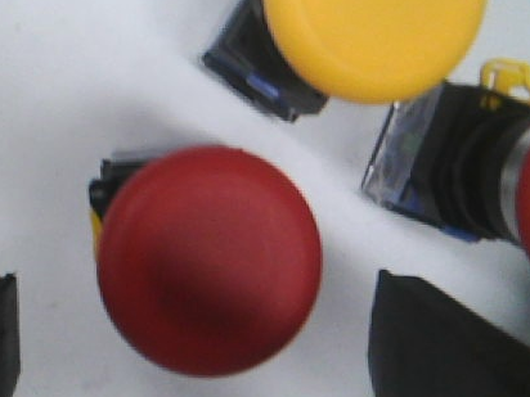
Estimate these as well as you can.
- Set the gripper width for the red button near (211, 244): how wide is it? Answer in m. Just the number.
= 0.038
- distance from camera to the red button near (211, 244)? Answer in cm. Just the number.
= 10.5
